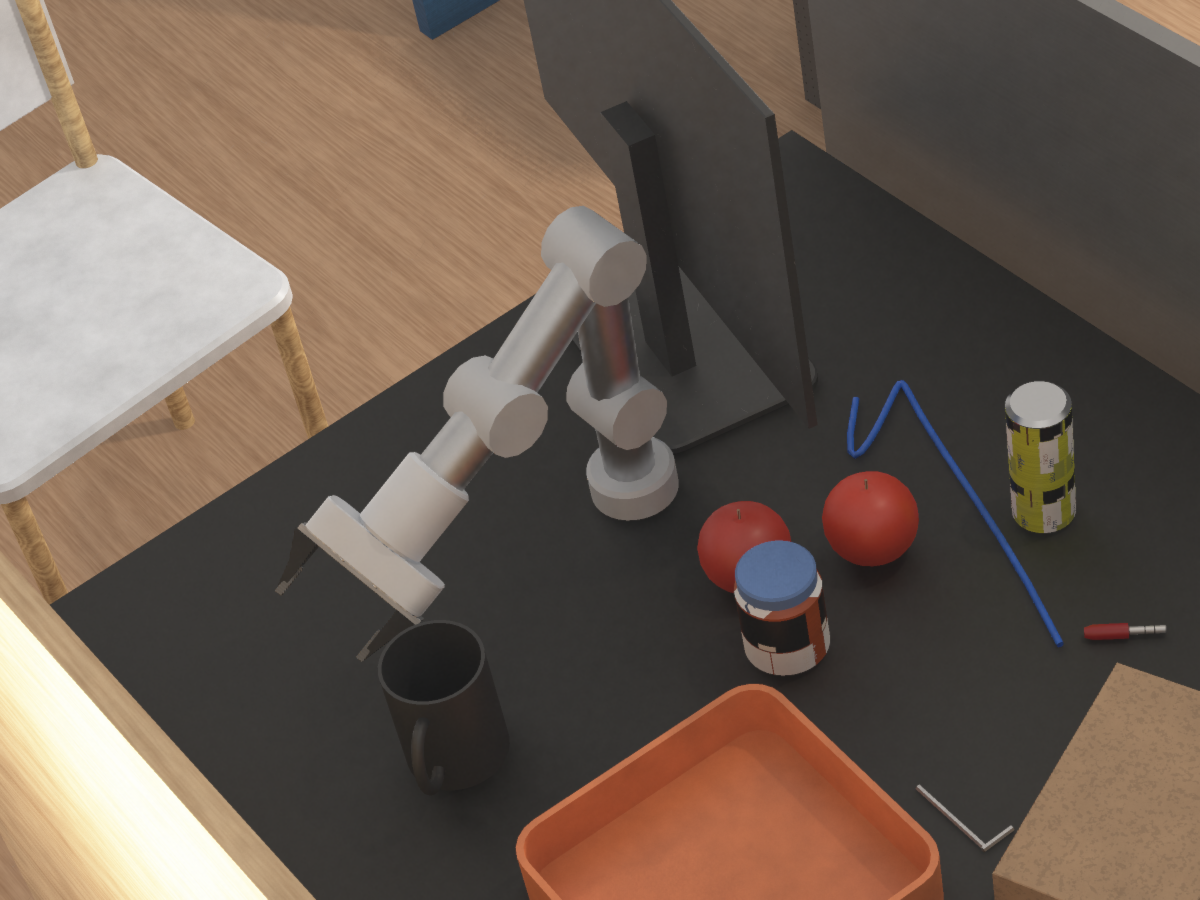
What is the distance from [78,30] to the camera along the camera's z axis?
4.325 meters

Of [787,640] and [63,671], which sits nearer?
[63,671]

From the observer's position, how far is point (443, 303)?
3727 millimetres

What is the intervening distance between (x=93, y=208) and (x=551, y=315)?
1257 mm

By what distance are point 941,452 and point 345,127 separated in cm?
190.7

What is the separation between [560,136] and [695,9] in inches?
13.30

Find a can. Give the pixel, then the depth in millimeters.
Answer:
(1041, 457), 2176 millimeters

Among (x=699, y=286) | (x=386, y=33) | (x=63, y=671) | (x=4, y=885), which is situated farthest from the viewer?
(x=386, y=33)

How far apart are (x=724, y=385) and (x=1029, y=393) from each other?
13.21 inches

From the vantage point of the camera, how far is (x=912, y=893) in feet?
6.421

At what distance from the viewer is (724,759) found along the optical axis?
212.9 centimetres

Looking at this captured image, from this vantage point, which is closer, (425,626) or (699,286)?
(425,626)

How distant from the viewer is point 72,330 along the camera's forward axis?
3.096 metres

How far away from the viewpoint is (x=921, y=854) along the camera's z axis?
6.582ft

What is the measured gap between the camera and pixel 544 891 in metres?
2.005

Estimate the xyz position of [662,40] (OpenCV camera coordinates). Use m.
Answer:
(0.049, -0.322, 2.120)

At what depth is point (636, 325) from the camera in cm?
248.7

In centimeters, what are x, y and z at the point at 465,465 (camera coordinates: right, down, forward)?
(-10.8, 1.2, 215.3)
